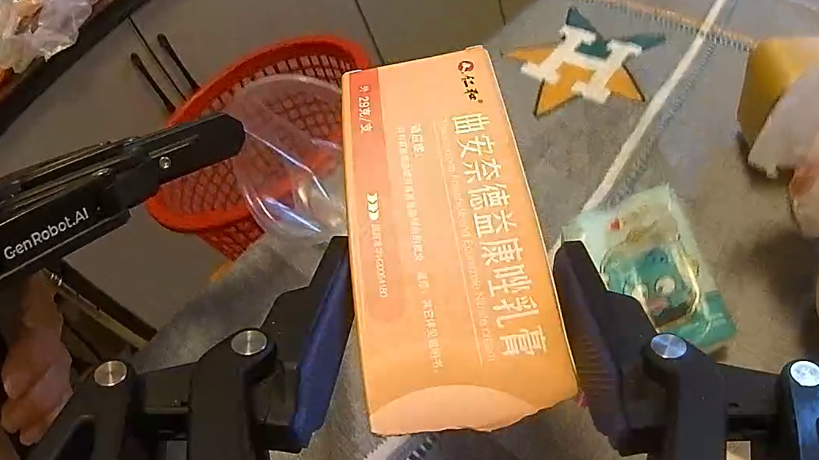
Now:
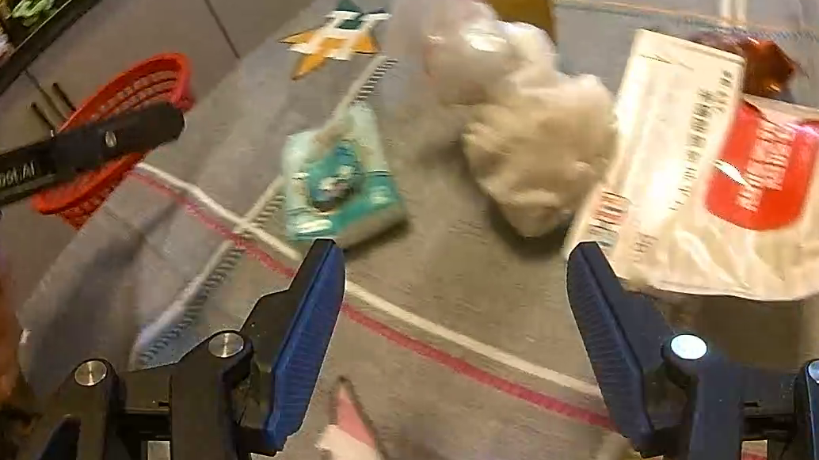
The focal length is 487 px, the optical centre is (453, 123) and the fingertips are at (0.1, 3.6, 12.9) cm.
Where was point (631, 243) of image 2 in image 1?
out of view
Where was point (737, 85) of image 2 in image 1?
out of view
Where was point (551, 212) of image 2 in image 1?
out of view
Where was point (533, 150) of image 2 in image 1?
out of view
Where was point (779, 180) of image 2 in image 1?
out of view
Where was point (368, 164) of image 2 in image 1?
[697, 280]
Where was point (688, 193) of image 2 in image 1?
out of view
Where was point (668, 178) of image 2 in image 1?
out of view
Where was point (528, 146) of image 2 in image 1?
out of view
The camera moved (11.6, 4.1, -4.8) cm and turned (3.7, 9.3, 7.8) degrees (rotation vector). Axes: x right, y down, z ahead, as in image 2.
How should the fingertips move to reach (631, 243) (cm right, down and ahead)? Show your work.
Same point in image 1: out of view, so can't triangulate
Depth ≈ 16.8 cm
Right of the camera ≈ 6.6 cm
Down from the camera ≈ 4.5 cm
Offset = (right, down, depth) − fingertips = (6.6, 4.5, 16.8) − (0.1, 3.6, 12.9) = (6.5, 0.9, 3.9) cm
Would closing now pinch that exact spot? no
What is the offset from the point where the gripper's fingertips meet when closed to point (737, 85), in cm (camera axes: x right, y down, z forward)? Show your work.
Same point in image 1: out of view, so can't triangulate
Depth ≈ 18.3 cm
Right of the camera ≈ 12.2 cm
Down from the camera ≈ -1.6 cm
Offset = (right, down, depth) − fingertips = (12.2, -1.6, 18.3) − (0.1, 3.6, 12.9) = (12.1, -5.2, 5.4) cm
Would closing now pinch that exact spot? no
